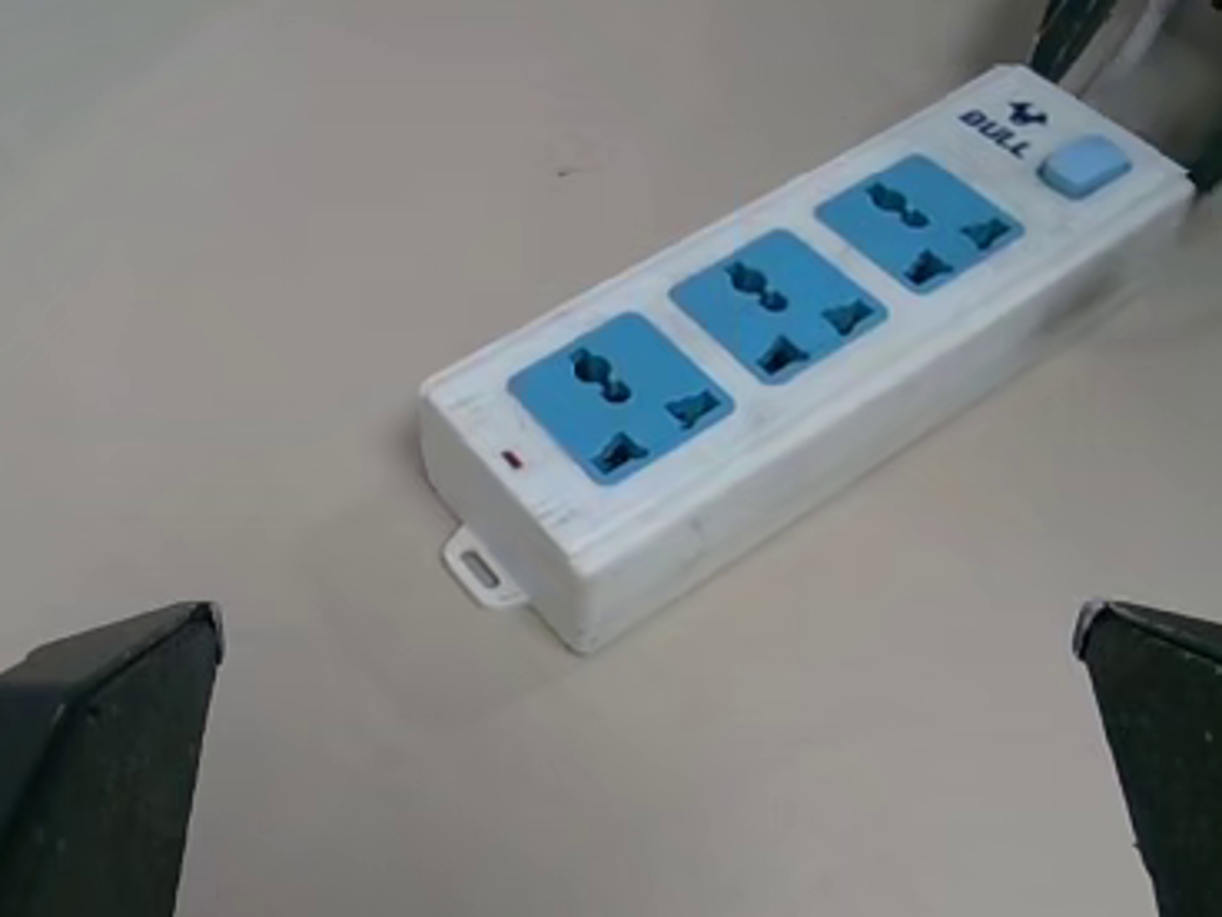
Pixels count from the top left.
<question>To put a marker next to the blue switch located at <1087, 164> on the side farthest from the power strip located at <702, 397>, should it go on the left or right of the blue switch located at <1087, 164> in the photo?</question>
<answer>right</answer>
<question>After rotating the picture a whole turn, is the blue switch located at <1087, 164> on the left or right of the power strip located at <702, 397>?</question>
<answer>right</answer>
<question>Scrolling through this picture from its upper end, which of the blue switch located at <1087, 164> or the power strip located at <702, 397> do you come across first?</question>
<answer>the blue switch</answer>
